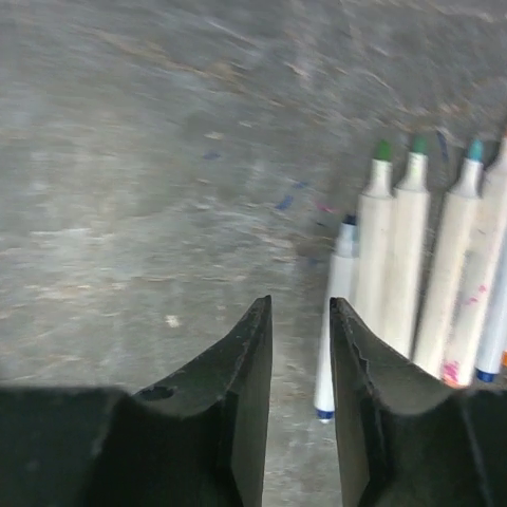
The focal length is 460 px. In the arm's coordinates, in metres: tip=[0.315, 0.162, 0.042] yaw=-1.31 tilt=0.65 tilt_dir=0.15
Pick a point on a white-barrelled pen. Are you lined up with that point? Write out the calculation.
White-barrelled pen: pixel (412, 195)
Where the gripper would land if it went straight down: (295, 277)
Offset right in the picture ≈ 0.043 m
Offset up in the picture ≈ 0.033 m
Picture right, in the arm's axes = (cos(yaw), sin(yaw)) = (cos(-1.31), sin(-1.31)) = (0.258, -0.966)
Picture up, in the arm's axes = (-sin(yaw), cos(yaw)) = (0.966, 0.258)
Move = offset right × picture right + offset up × picture up = 0.043 × (0.258, -0.966) + 0.033 × (0.966, 0.258) = (0.043, -0.033) m
Target = tip + move = (0.315, 0.162) + (0.043, -0.033) = (0.358, 0.129) m
Distance to move = √(0.043² + (-0.033)²) = 0.054 m
Lined up (within 0.02 m)? 0.054 ≥ 0.02, so no
